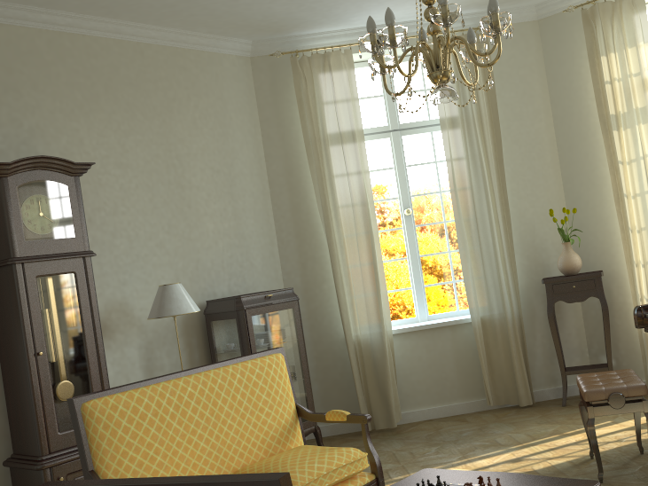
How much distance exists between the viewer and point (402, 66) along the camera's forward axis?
7535mm

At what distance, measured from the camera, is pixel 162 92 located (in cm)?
644

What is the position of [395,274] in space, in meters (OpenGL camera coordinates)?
(0.68, -0.30, -7.46)

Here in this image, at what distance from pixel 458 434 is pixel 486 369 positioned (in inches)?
33.1

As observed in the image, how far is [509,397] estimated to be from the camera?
23.0 feet

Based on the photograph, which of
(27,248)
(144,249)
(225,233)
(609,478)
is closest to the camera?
(609,478)

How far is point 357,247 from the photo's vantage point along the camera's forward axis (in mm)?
6962

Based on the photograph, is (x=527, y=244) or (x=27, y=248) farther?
(x=527, y=244)

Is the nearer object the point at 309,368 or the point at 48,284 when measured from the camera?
the point at 48,284

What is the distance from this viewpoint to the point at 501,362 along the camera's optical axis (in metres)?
6.99

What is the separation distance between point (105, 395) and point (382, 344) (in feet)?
11.5

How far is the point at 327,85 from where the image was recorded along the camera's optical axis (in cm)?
703

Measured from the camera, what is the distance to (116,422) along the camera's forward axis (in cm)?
363

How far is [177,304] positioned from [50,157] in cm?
130

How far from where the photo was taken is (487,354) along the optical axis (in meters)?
7.06

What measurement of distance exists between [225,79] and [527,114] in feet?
9.09

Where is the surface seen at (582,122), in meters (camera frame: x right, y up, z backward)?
(2.34, 1.09, -7.03)

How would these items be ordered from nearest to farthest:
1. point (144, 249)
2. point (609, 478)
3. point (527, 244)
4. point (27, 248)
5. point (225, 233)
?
point (609, 478) < point (27, 248) < point (144, 249) < point (225, 233) < point (527, 244)

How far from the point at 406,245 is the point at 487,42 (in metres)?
2.00

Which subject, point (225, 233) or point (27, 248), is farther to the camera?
point (225, 233)

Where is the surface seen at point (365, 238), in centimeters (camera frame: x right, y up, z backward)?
(37, 4, -692)

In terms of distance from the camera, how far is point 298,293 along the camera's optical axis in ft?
23.3

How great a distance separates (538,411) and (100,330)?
3759 mm
